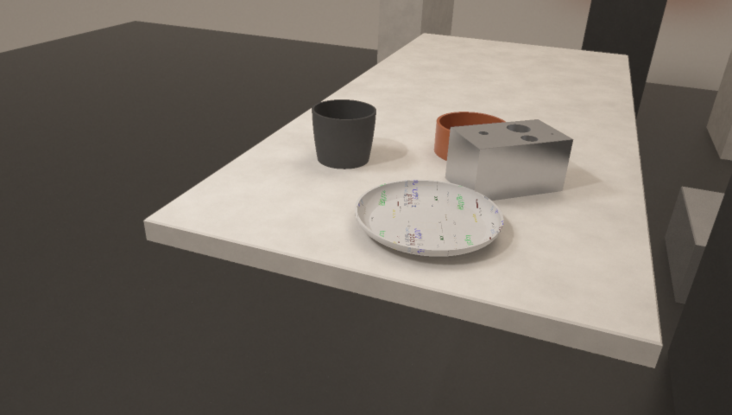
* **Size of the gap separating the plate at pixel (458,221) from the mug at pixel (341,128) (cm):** 9 cm
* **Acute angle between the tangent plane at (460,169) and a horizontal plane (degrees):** 90 degrees
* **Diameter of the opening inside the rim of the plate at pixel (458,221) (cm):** 17 cm
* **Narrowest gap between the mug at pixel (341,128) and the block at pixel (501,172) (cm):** 11 cm
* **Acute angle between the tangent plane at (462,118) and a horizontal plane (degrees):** 90 degrees
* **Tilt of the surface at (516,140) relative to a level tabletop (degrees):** 2 degrees
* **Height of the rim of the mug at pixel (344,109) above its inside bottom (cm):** 7 cm
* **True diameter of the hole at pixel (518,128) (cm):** 3 cm
